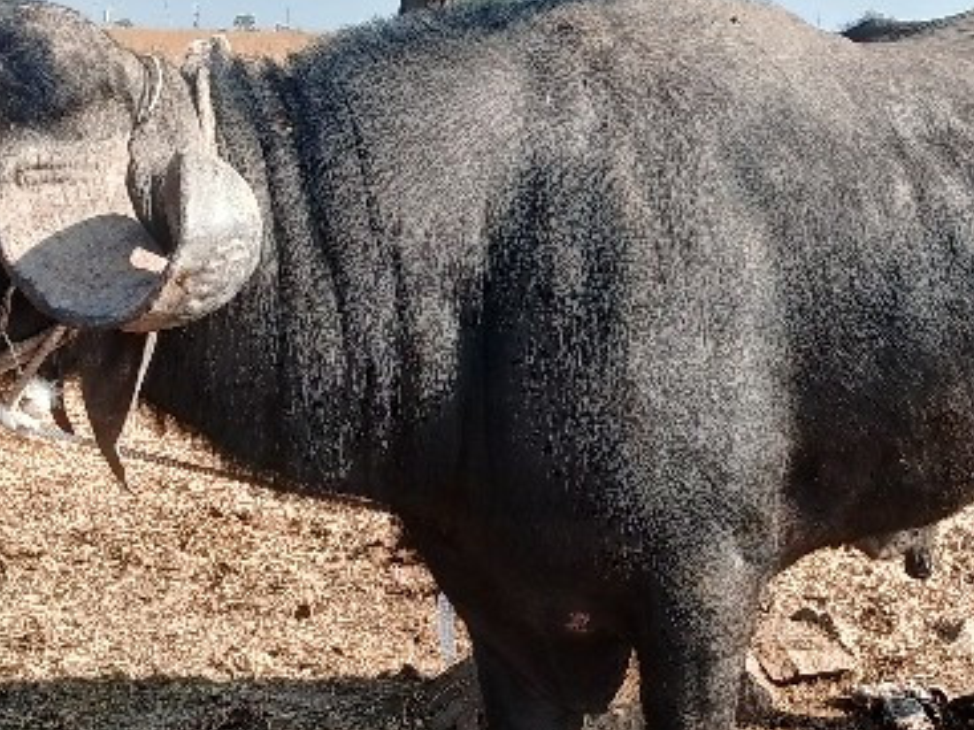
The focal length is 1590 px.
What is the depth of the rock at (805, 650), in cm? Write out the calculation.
Edge pixels: (752, 656), (859, 656)
True span: about 36.1 cm
Span in the image = 859 - 752 = 107 px
Depth = focal length * true span / span in the image = 1590 * 36.1 / 107 = 536.4 cm
